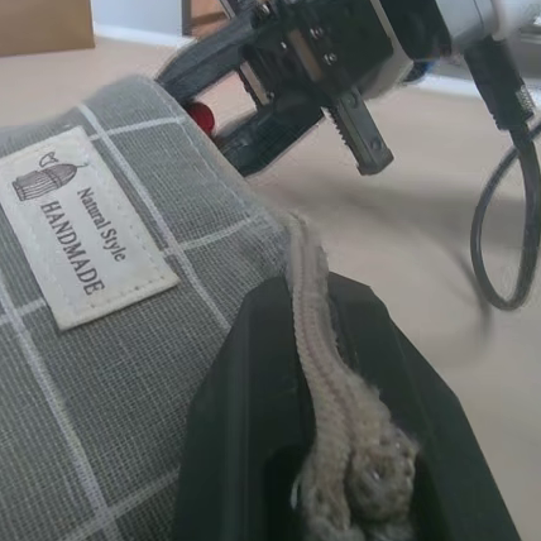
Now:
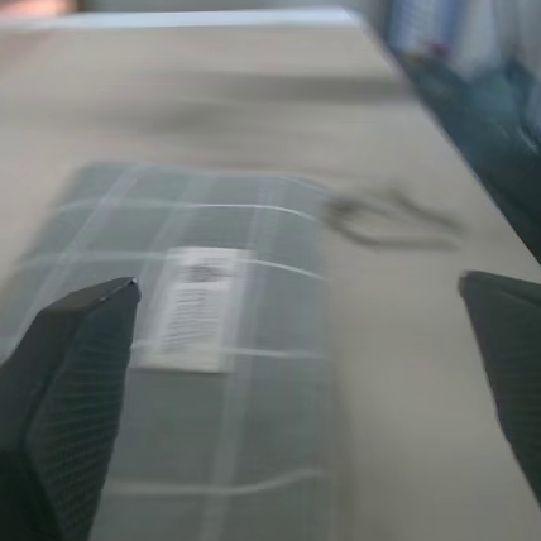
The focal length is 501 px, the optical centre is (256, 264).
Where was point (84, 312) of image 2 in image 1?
on the gripper
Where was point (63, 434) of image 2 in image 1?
on the gripper
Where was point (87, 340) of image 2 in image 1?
on the gripper
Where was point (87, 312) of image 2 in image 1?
on the gripper
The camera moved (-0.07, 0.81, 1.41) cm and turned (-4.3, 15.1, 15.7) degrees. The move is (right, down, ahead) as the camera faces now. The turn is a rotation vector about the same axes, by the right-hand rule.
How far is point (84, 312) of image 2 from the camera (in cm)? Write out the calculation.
Match in image 1: it moves with the camera, so can't triangulate
Depth ~ 7.6 cm
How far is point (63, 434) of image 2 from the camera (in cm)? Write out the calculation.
Match in image 1: it moves with the camera, so can't triangulate
Depth ~ 6.4 cm
